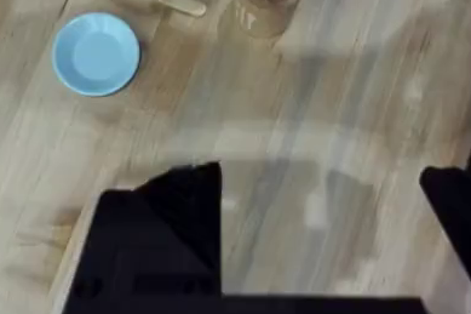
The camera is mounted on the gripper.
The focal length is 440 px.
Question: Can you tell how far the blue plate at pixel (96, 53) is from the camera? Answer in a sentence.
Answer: Seen from the camera, the blue plate at pixel (96, 53) lies at a depth of 40.9 centimetres.

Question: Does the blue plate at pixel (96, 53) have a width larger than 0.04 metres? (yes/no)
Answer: yes

